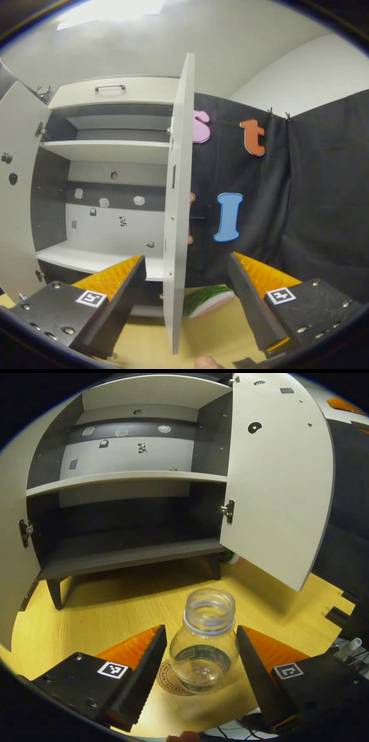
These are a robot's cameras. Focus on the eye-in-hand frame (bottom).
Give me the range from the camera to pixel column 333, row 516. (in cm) 59.7 cm
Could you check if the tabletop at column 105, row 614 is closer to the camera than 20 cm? no
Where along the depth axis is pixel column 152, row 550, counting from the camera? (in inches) 14.4 in
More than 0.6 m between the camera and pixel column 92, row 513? no
